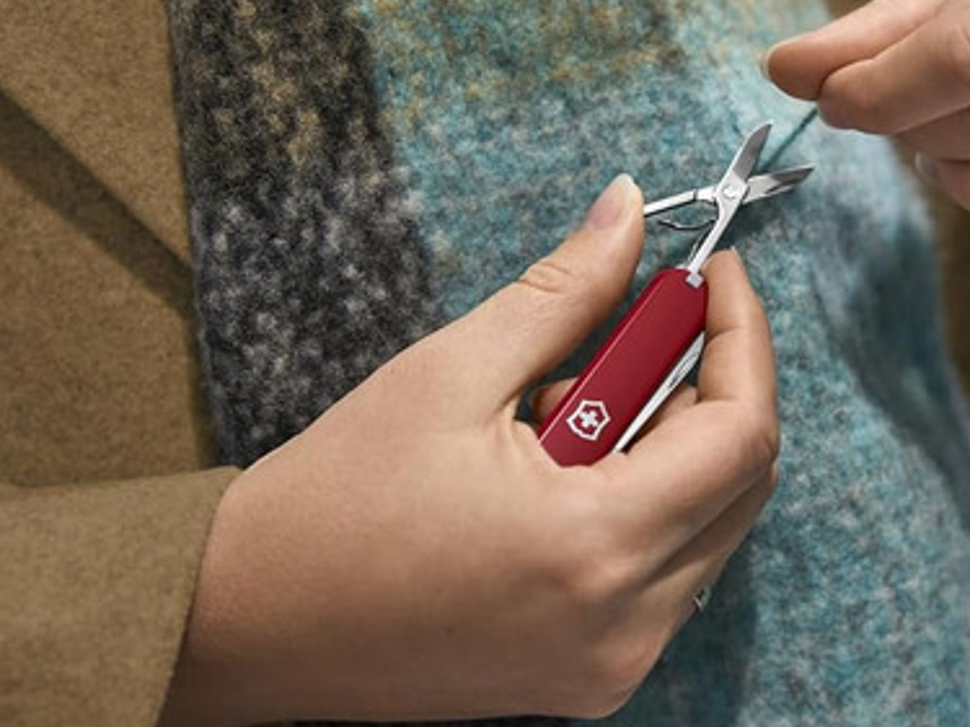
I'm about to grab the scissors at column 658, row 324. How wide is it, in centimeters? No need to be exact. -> The scissors at column 658, row 324: about 2 cm.
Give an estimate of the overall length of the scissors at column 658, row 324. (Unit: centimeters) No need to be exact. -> It measures roughly 9 cm.
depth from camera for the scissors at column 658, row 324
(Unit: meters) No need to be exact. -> Depth: 0.58 m.
